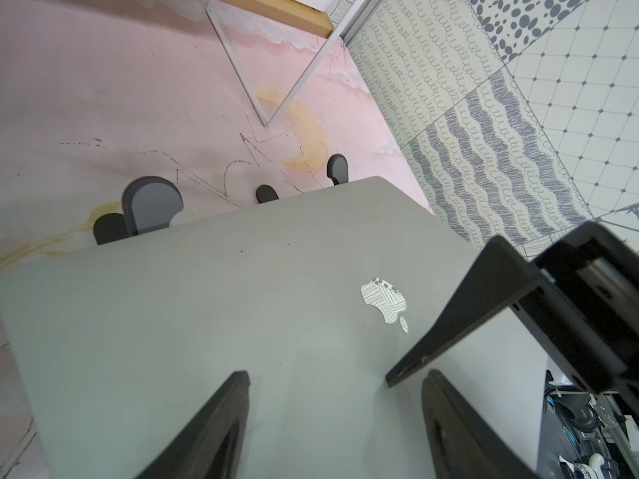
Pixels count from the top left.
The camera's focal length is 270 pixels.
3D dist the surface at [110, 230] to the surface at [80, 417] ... 20.1cm
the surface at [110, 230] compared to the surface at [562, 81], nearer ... The surface at [110, 230]
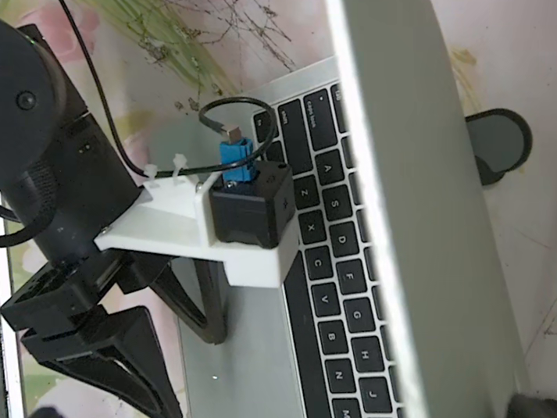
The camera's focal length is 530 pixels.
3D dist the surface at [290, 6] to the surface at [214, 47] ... 6.5cm
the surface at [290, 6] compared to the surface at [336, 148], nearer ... The surface at [336, 148]
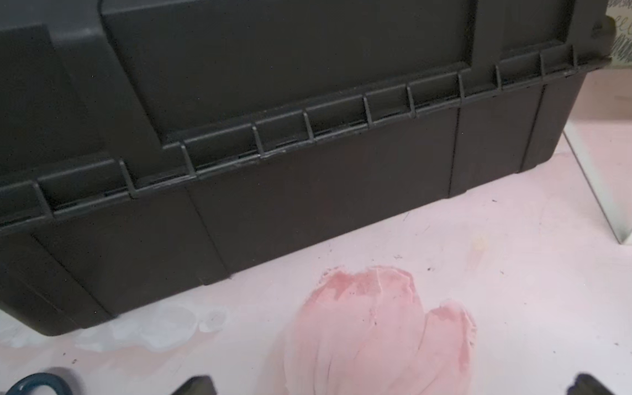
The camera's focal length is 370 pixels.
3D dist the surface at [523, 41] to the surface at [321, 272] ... 19.2cm
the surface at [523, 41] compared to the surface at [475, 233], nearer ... The surface at [523, 41]
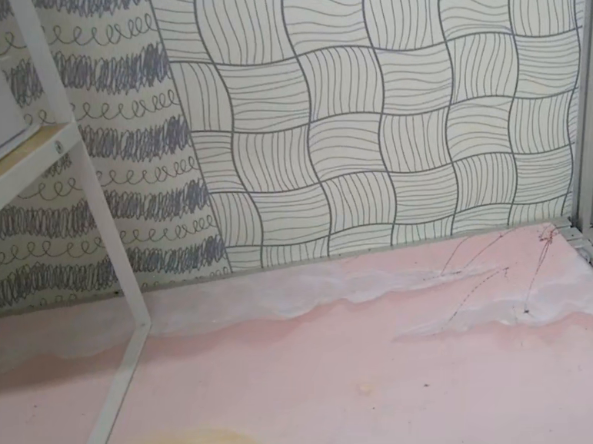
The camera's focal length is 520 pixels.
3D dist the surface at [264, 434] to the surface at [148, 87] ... 29.8cm
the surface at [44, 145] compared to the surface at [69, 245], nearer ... The surface at [44, 145]
